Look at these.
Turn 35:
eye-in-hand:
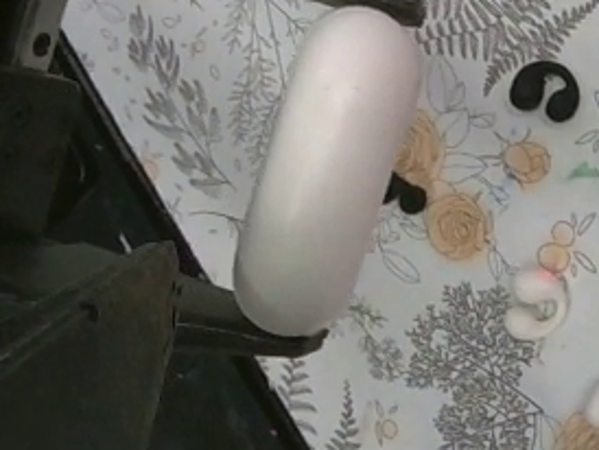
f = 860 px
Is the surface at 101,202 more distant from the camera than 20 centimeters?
Yes.
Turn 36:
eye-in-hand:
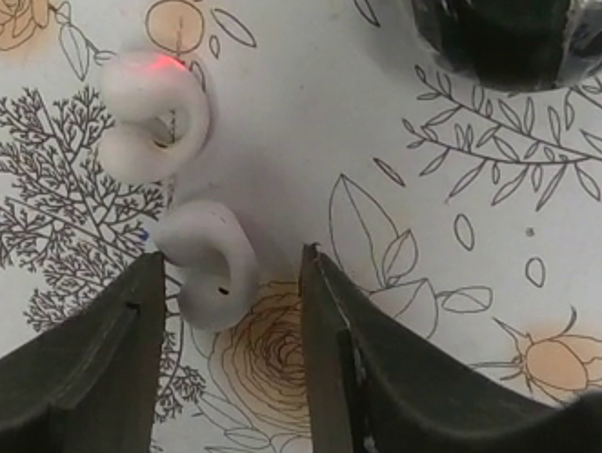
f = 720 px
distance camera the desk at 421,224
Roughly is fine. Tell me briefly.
The depth is 15 centimeters.
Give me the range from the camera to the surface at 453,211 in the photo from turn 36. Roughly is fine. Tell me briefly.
Somewhere near 14 centimeters.
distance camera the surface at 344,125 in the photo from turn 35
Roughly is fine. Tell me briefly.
The camera is 16 centimeters from the surface at 344,125 in the photo from turn 35.
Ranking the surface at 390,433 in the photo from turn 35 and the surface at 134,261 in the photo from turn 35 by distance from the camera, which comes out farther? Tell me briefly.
Farther: the surface at 390,433 in the photo from turn 35
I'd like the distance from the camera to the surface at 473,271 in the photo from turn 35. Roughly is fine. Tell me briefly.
Estimated at 34 centimeters.
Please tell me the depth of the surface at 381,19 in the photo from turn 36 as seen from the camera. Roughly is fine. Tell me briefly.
I'd say 13 centimeters.
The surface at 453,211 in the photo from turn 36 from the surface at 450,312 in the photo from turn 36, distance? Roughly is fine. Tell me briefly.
The distance is about 2 centimeters.
